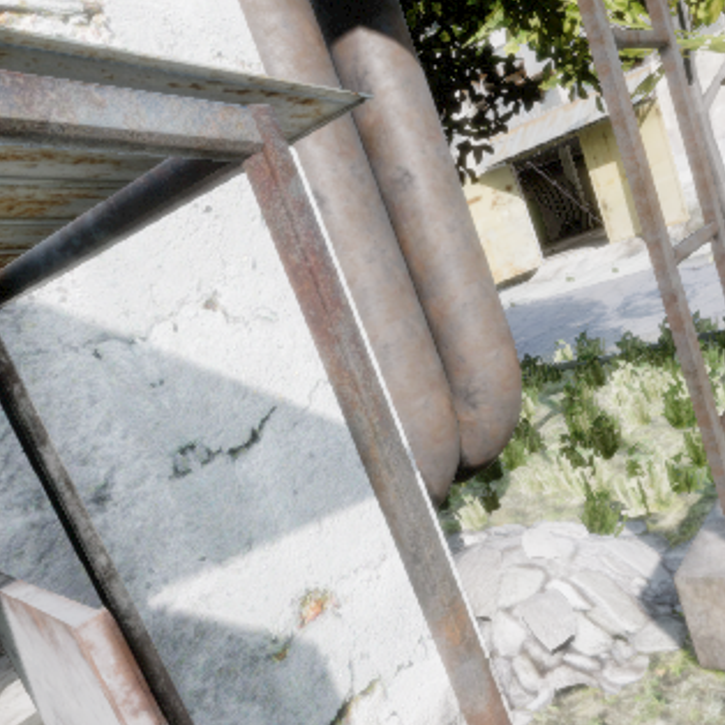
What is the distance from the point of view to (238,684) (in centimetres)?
287

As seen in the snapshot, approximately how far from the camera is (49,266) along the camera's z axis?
1959 mm

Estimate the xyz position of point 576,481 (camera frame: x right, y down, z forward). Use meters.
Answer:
(1.98, 1.11, 6.59)

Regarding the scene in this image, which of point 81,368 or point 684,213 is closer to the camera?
point 81,368

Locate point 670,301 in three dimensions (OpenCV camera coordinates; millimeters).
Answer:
(1556, -297, 3623)

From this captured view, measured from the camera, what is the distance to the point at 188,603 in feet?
9.15

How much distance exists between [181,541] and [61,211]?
146cm

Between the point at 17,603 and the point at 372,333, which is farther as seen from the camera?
the point at 372,333

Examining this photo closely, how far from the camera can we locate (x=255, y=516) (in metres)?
3.08

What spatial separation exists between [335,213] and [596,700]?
3.22 meters

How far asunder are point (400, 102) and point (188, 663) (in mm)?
3900

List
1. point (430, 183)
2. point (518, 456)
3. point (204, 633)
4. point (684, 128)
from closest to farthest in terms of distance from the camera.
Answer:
point (204, 633)
point (684, 128)
point (430, 183)
point (518, 456)

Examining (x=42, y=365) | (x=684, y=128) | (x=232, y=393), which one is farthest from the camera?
(x=684, y=128)

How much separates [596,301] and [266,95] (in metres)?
17.2

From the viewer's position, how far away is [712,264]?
16233 millimetres

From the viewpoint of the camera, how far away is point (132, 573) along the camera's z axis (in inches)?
105

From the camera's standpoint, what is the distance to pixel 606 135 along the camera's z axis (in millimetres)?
24739

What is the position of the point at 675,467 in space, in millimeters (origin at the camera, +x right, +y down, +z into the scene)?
(2910, 988, 6555)

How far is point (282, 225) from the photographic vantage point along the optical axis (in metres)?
1.41

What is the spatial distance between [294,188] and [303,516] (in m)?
2.11

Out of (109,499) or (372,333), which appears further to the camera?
(372,333)

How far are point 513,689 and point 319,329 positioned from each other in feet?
11.9

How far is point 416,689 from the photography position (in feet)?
11.6
